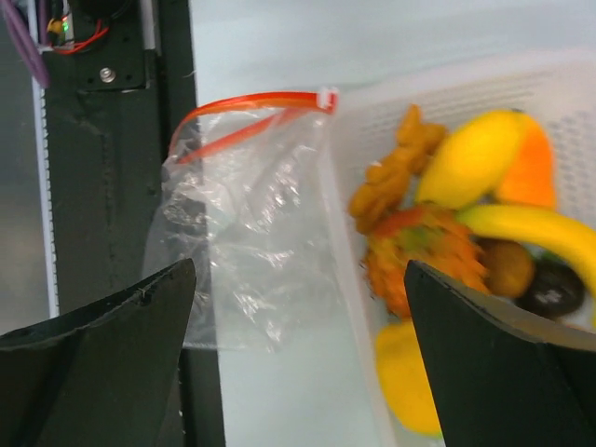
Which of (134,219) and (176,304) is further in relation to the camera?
(134,219)

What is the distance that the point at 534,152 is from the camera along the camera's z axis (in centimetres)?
33.2

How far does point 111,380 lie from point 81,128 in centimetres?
37.8

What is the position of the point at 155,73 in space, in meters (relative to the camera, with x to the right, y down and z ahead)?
(-0.157, -0.163, 0.385)

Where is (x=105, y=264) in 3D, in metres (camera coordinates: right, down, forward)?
(-0.207, 0.040, 0.381)

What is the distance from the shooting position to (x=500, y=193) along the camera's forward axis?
13.55 inches

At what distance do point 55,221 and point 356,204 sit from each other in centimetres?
31.3

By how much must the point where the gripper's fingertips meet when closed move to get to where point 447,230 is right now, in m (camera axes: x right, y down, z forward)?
(0.117, -0.013, 0.141)

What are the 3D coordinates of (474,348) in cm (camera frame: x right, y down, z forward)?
(4.3, 3.1, 9.1)

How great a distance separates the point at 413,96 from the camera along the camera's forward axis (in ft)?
0.97

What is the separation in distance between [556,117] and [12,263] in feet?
1.86

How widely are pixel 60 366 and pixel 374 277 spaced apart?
0.27 m

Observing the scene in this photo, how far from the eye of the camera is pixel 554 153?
1.126ft

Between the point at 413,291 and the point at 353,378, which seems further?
the point at 353,378

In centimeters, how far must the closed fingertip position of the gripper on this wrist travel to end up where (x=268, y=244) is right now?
24.0

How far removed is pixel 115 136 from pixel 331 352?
0.32m

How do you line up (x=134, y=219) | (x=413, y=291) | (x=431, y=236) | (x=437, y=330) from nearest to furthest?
(x=437, y=330) → (x=413, y=291) → (x=431, y=236) → (x=134, y=219)

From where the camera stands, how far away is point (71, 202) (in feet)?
1.25

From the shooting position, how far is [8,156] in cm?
38.2

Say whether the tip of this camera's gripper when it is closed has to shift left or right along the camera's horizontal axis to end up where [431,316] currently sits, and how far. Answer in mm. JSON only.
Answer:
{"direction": "right", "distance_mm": 45}

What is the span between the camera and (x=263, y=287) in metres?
0.39

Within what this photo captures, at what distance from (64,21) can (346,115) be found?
33.2 cm

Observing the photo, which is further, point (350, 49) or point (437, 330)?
point (350, 49)

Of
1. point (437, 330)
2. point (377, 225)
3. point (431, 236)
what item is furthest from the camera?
point (377, 225)

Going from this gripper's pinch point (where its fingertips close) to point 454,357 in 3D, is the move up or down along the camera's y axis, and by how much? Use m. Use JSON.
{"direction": "down", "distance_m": 0.021}

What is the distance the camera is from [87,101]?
38.3cm

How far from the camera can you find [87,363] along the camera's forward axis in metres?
0.08
